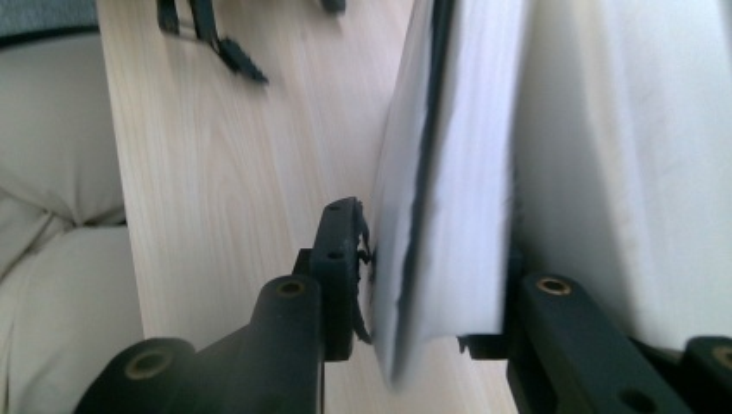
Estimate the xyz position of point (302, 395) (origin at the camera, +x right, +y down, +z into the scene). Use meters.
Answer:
(-0.008, 0.024, 0.048)

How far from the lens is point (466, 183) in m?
0.08

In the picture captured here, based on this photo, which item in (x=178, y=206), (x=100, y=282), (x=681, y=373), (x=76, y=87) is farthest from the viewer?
(x=76, y=87)

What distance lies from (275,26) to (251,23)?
1.9 cm

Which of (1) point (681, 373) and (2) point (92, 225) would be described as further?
(2) point (92, 225)

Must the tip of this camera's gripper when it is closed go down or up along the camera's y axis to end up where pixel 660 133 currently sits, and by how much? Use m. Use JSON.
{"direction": "up", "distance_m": 0.022}

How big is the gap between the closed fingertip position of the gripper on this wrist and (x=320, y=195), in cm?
16.3

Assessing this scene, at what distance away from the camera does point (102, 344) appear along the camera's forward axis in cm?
30.2

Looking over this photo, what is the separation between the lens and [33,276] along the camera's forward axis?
1.034ft

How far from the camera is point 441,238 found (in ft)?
0.26

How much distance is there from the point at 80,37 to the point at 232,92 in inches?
9.78

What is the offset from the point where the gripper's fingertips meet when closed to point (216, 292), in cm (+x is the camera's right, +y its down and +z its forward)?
(-11.0, 5.2, 14.3)

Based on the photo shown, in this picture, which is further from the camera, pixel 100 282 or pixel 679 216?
pixel 100 282

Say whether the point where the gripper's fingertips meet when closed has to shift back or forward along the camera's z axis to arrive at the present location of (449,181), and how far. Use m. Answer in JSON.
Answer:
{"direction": "back", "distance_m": 0.035}

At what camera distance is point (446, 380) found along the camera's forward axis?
25.1 cm

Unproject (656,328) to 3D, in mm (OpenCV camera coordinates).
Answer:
(57, 24, 73)

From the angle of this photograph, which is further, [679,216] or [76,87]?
[76,87]

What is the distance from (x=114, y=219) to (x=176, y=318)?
224 millimetres

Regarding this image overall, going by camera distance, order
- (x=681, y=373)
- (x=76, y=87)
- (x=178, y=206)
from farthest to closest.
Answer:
(x=76, y=87) > (x=178, y=206) > (x=681, y=373)

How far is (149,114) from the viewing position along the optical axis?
10.88 inches

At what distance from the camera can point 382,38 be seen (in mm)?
291

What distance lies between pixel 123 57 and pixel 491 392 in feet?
1.18

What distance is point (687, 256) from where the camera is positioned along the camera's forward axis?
0.07 m

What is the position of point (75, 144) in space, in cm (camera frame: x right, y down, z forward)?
(-28.6, -6.2, 36.7)

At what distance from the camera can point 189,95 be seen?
0.28 m

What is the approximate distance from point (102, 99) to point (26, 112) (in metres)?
0.07

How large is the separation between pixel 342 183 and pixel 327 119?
50 mm
